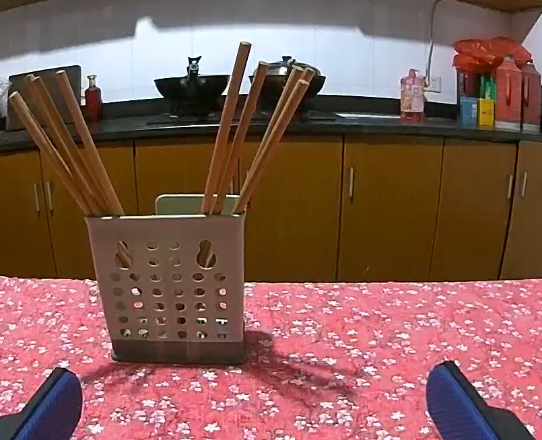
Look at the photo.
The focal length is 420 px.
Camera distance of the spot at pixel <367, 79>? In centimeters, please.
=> Estimated at 199.3 cm.
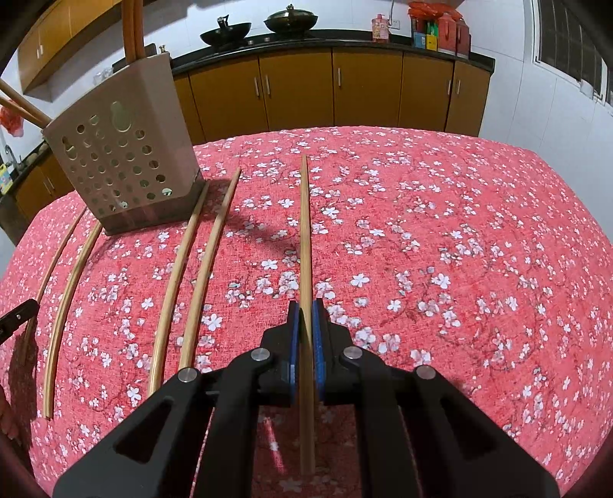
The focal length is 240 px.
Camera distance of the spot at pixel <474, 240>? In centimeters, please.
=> Estimated at 15.7 cm.
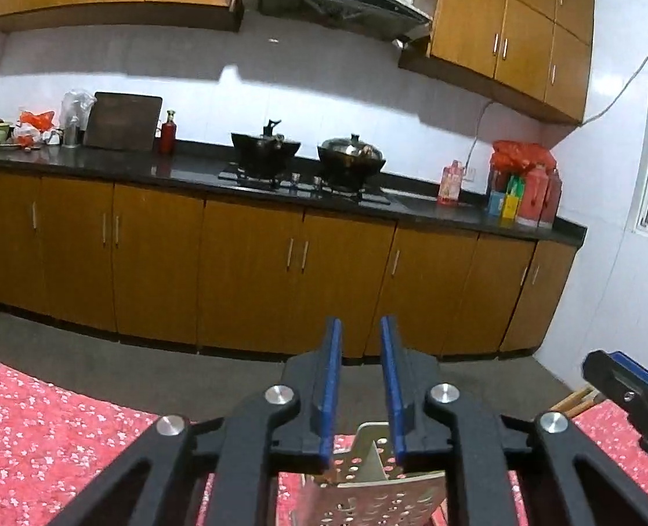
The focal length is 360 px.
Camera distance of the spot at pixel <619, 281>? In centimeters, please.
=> Estimated at 136.9 cm.
